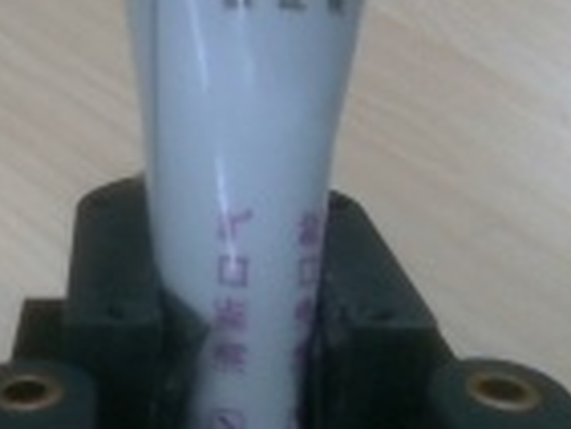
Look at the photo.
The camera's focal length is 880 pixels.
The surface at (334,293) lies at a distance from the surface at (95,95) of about 27 cm.
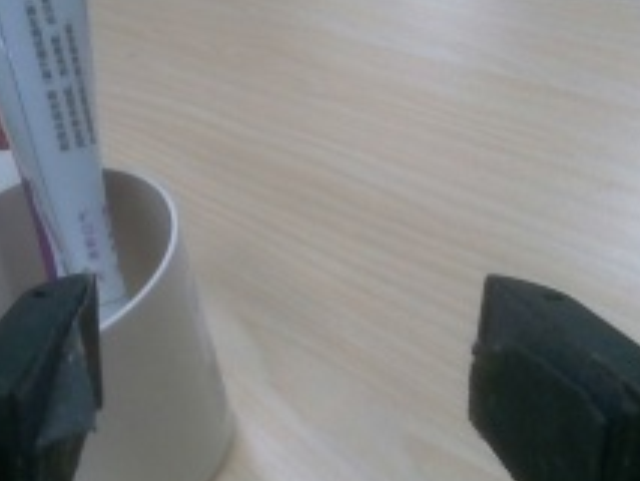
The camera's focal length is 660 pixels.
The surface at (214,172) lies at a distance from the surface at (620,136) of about 20 cm.
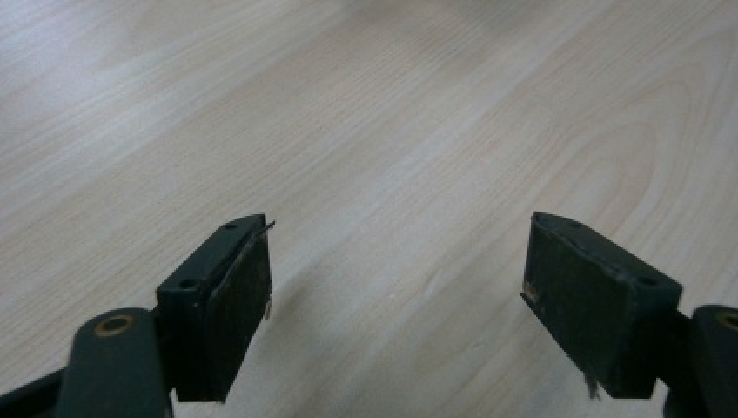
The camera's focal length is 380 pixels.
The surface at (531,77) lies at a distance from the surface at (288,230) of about 12 cm.
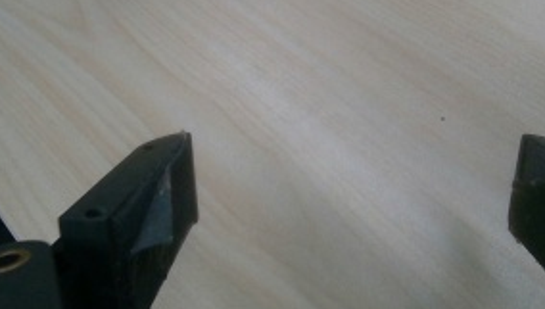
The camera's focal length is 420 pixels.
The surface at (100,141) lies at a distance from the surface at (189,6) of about 7 cm.
